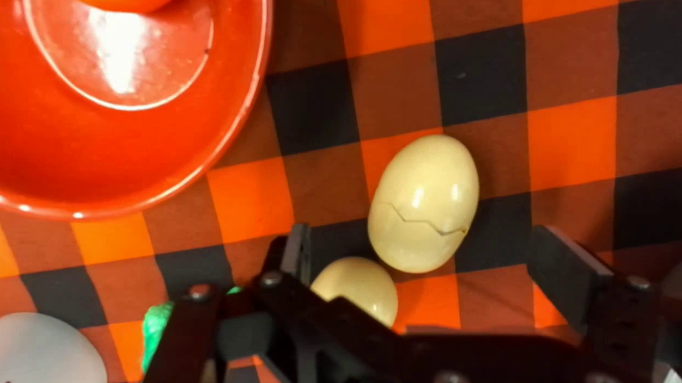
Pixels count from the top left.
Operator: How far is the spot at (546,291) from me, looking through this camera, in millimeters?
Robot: 148 millimeters
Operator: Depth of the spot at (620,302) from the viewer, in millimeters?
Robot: 101 millimeters
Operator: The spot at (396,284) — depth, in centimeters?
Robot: 21.7 centimeters
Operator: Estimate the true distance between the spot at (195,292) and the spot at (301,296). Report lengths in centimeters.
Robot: 2.7 centimeters
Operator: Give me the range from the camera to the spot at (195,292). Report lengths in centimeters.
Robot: 10.4 centimeters
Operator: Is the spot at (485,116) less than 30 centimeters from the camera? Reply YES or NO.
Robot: YES
